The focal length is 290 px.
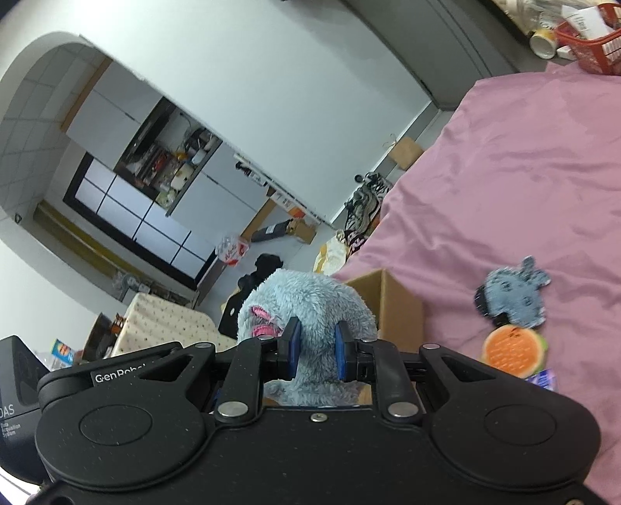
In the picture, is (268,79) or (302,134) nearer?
(268,79)

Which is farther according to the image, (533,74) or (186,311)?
(186,311)

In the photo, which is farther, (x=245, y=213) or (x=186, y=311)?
(x=245, y=213)

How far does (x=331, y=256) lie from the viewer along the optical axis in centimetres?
114.3

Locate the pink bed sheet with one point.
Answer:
(524, 163)

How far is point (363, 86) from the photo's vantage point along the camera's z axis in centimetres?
123.6

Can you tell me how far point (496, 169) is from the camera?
12.79 inches

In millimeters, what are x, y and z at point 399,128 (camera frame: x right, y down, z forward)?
(421, -677, 1381)

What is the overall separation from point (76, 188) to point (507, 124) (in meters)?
3.427

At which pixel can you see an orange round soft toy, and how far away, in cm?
(510,350), 19.4 cm

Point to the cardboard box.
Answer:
(400, 307)

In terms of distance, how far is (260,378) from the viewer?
0.072 metres

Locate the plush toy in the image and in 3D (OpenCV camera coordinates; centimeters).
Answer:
[307,303], at (-0.6, 2.3, 14.0)

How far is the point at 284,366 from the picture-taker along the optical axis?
0.092 metres

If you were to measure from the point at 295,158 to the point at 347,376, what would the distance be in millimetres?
1292

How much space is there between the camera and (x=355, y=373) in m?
0.095

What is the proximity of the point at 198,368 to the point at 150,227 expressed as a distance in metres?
3.110

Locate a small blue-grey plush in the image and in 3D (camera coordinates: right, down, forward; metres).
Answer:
(512, 295), at (0.163, 0.033, 0.204)

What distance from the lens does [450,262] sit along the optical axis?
0.315 metres

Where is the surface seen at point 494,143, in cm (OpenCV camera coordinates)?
(25.6, -16.6, 34.4)

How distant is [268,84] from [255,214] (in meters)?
1.490

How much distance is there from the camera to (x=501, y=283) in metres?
0.216
